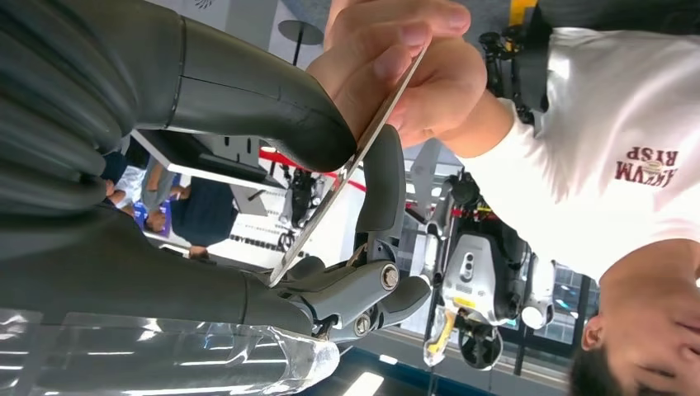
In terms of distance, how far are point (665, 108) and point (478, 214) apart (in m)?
1.292

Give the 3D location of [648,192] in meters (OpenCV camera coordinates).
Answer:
(0.493, -0.017, 0.579)

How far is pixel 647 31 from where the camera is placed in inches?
25.81

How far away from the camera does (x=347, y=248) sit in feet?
18.741

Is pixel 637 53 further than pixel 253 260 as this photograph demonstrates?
No

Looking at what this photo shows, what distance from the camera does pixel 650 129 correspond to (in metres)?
0.577

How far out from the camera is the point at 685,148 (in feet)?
1.827

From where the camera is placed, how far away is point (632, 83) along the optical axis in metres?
0.595

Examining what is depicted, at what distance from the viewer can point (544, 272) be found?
1.559 m

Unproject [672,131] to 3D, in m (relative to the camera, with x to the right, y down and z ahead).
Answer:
(0.519, -0.114, 0.564)

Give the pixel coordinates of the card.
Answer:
[347,169]

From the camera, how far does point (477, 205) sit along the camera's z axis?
1.824 m

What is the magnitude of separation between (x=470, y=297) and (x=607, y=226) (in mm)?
1175

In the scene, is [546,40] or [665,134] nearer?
[665,134]

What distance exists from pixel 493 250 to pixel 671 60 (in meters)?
1.215

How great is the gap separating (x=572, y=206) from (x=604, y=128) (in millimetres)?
143

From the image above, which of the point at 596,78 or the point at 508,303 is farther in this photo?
the point at 508,303

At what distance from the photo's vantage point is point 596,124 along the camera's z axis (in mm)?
613
